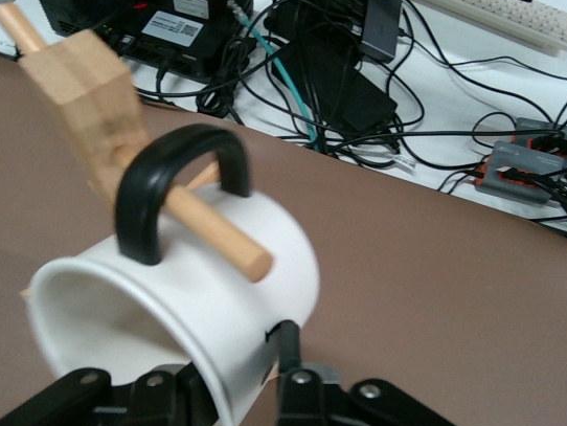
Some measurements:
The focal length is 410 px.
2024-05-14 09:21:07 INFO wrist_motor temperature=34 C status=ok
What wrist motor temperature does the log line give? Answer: 34 °C
If I drew a straight line from point (1, 335) to the black handle near (141, 191), how long would it be? [cm] Answer: 39
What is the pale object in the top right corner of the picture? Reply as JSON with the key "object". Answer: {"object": "keyboard"}
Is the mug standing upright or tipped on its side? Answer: The mug is tipped on its side, with its opening facing the lower left.
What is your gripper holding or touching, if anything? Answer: A white mug
